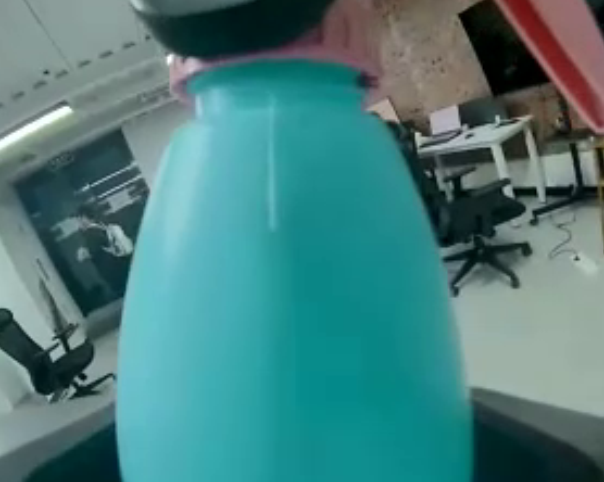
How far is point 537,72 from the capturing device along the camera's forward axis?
6.510 ft

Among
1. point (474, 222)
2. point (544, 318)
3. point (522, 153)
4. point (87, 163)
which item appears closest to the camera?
point (544, 318)

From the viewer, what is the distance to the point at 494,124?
2.716 metres

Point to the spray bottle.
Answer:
(292, 309)

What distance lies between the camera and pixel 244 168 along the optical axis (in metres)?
0.063

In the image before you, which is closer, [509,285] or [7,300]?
[509,285]

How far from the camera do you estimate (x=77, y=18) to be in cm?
211.1

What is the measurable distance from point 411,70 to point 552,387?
11.460ft

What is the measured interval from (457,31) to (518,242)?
2.104 metres

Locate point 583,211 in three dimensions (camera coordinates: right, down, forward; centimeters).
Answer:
(226.1, -22.3, 218.7)

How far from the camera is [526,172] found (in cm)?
279.9

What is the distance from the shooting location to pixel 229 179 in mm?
63

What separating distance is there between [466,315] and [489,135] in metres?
1.584

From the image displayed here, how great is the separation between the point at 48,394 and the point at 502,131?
456.5 cm

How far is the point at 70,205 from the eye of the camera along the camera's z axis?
4.287 metres

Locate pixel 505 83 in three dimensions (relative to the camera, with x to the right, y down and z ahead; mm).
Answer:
(1652, -1263, 2272)

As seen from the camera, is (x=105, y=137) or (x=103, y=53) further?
(x=105, y=137)

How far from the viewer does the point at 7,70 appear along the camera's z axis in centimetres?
214.6
